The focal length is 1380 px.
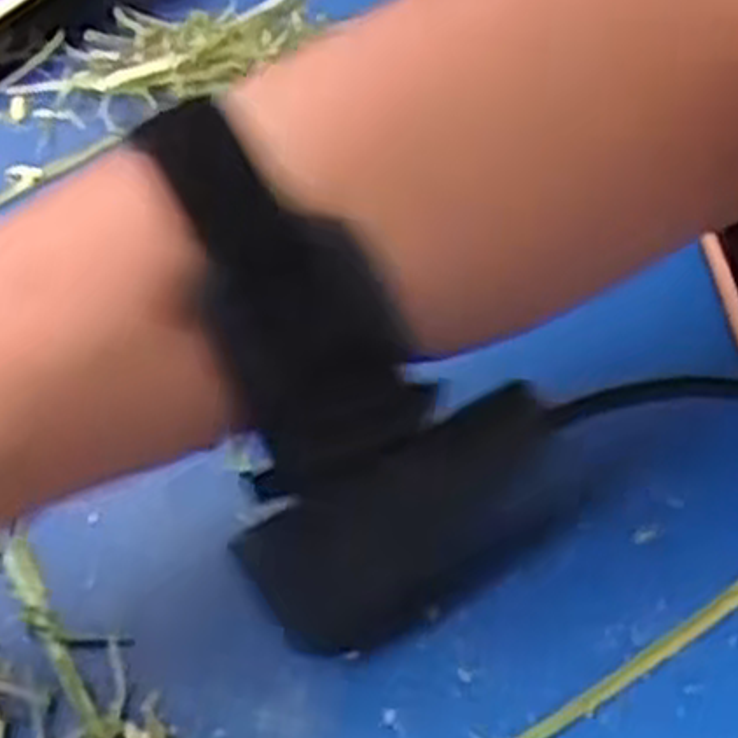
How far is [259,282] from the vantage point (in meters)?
0.254

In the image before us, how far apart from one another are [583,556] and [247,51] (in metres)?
0.259

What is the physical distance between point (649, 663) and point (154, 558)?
11.2 centimetres

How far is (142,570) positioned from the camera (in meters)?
0.316

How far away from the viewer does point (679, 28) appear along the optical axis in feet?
0.888

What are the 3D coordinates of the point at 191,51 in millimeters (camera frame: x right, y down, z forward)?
(-64, -115, 495)

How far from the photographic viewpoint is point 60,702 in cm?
29.2

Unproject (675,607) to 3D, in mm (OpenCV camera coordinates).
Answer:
(66, 51, 298)

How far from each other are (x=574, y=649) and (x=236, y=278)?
10.9cm

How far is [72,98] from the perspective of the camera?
0.492m

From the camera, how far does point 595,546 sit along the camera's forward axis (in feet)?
1.028

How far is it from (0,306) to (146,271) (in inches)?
1.10

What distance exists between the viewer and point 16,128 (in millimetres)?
486

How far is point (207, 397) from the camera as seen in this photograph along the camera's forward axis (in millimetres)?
261

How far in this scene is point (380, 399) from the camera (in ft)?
0.916

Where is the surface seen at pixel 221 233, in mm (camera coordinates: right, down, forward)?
(-27, -25, 256)
